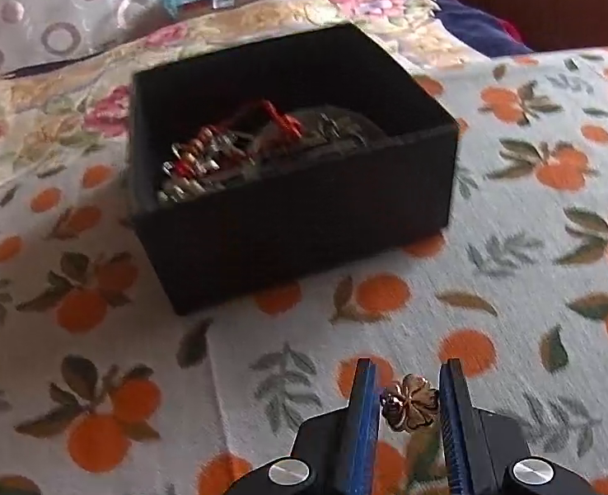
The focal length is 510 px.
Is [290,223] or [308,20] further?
[308,20]

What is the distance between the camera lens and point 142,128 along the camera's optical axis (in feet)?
0.785

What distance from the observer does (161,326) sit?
0.672ft

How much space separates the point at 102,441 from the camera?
170mm

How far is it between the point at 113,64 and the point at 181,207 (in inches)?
45.66

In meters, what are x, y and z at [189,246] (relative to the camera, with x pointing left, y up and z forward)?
(0.042, 0.000, 0.182)

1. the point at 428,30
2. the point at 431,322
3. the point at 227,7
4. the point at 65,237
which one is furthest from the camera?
the point at 227,7

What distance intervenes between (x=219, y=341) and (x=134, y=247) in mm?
76

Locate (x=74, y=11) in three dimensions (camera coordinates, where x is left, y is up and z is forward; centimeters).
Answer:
(93.0, 88.1, 167.1)

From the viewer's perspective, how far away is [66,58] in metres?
1.774

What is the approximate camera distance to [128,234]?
24.8 cm

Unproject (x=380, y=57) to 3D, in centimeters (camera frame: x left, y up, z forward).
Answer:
(-3.6, 9.5, 24.0)

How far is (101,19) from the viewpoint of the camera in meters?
1.734

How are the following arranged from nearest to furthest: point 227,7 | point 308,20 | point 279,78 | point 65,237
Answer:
point 65,237 < point 279,78 < point 308,20 < point 227,7

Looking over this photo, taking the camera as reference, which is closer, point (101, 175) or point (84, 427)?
point (84, 427)

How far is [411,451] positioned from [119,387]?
113 millimetres

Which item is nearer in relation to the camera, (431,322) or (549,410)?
(549,410)

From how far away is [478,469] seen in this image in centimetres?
7.7

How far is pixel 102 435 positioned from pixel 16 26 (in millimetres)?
2006

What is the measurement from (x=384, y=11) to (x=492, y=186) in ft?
3.685

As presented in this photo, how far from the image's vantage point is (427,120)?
205 mm

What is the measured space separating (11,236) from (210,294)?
14.9 centimetres

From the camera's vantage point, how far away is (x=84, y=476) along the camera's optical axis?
0.160m
